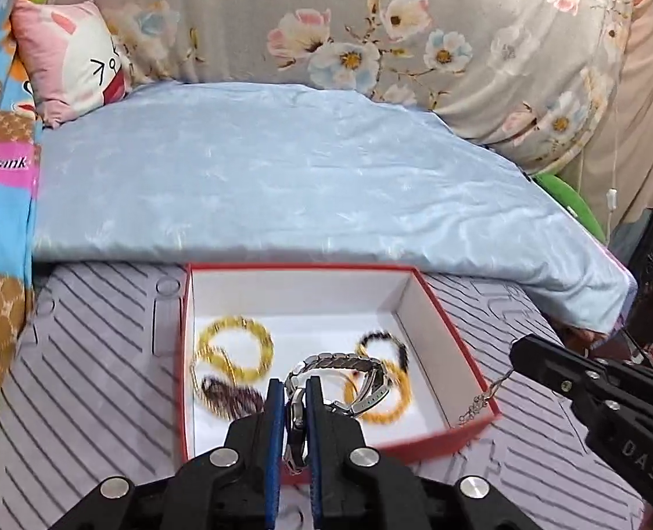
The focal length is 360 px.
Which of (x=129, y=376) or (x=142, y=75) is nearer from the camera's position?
(x=129, y=376)

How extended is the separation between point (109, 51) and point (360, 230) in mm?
838

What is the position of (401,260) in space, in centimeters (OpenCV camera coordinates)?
(9.6, -0.7, 45.0)

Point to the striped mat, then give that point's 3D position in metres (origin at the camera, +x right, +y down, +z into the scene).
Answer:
[90, 382], at (-0.200, 0.098, 0.243)

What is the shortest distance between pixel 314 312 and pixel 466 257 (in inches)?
9.99

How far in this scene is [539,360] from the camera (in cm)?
14.8

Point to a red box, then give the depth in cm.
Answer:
(462, 359), 28.9 cm

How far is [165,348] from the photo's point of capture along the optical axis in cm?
29.6

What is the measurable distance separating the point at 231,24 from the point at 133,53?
0.304 meters

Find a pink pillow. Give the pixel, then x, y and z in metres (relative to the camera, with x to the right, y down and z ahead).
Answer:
[72,57], at (-0.561, -0.500, 0.564)

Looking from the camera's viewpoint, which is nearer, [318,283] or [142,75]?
[318,283]

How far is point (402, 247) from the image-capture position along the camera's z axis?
454mm

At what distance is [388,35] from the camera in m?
0.936

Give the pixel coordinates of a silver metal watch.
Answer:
(340,361)

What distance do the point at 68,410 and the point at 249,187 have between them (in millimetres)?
373

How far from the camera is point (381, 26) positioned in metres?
0.913

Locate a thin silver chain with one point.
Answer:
[488, 397]

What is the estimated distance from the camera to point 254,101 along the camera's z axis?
2.955 ft

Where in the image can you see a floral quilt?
(409, 5)

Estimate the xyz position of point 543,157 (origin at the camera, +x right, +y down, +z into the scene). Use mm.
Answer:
(820, -418, 1124)

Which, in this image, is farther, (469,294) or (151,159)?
(151,159)

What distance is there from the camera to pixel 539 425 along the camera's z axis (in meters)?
0.308

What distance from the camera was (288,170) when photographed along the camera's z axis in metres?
0.572
